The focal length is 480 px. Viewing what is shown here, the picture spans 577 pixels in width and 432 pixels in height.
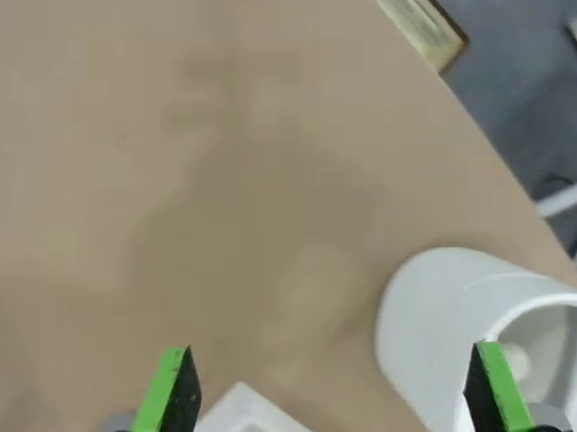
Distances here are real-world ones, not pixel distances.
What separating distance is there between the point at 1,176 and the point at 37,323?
11.3 centimetres

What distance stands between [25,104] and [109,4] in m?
0.091

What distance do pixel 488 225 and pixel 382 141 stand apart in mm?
123

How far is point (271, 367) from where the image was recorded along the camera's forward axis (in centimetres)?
37.3

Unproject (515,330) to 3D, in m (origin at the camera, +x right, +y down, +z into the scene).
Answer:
(0.188, 0.096, 0.365)

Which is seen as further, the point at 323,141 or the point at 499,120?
the point at 499,120

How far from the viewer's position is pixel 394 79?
35.3 cm

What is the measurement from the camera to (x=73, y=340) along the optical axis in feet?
1.115

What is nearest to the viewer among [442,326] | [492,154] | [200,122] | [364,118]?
[442,326]

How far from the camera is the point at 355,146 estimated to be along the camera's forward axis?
0.356m

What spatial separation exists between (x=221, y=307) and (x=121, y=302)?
0.076m

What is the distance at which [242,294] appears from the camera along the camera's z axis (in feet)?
1.177

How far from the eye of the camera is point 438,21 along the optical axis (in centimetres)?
110.2

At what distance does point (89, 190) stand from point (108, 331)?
0.106 metres

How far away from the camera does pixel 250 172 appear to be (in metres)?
0.345

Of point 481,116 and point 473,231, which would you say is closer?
point 473,231

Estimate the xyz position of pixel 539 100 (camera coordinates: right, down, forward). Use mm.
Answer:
(785, -372, 1358)

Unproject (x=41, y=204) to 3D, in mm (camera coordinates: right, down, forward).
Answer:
(-179, -9, 320)

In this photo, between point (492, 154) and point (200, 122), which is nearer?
point (200, 122)

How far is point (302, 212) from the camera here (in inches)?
14.05

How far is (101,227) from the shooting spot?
0.331 m

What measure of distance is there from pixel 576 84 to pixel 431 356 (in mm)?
1493

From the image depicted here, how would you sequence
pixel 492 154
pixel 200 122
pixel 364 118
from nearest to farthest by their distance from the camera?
1. pixel 200 122
2. pixel 364 118
3. pixel 492 154
